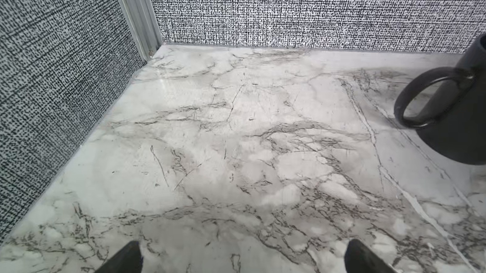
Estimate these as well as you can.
In the left-right direction, the black mug near column 479, row 106 is displaced from the claw by twenty-one centimetres right.
Measured along the approach axis, the fingertips are short of the black mug near column 479, row 106 by eleven centimetres.
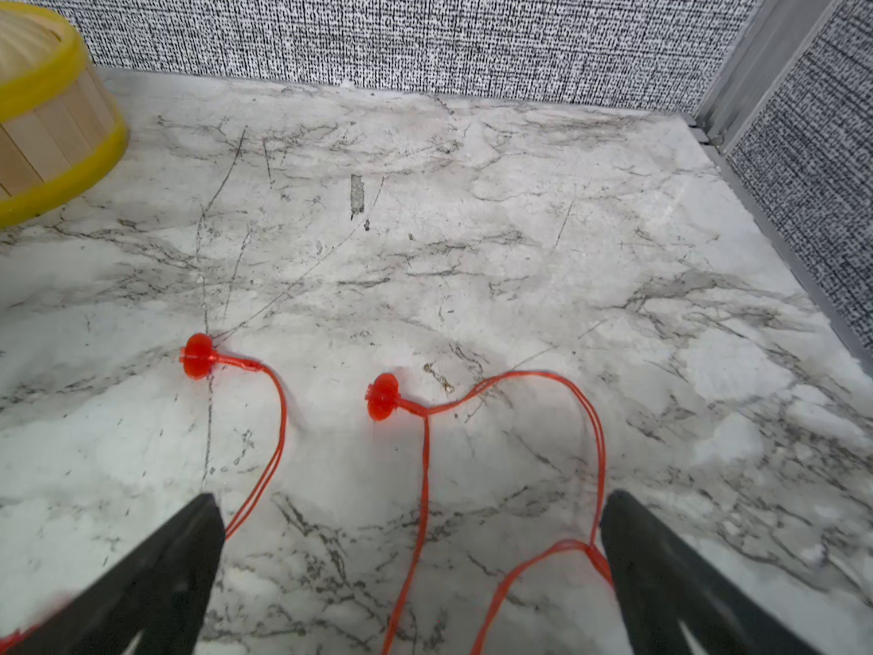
Measured along the approach axis, the fingertips are short of the bulb by seven centimetres.
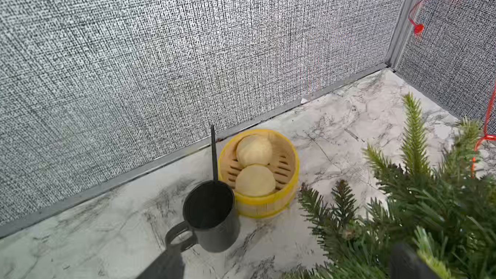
Measured along the approach axis, the fingertips are short of the yellow steamer basket near column 293, row 173 by thirty-three centimetres.
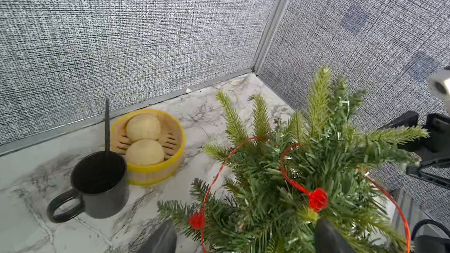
Measured along the approach axis, the fingertips are short of the thin black stick near column 106, row 125 by twenty-five centimetres.
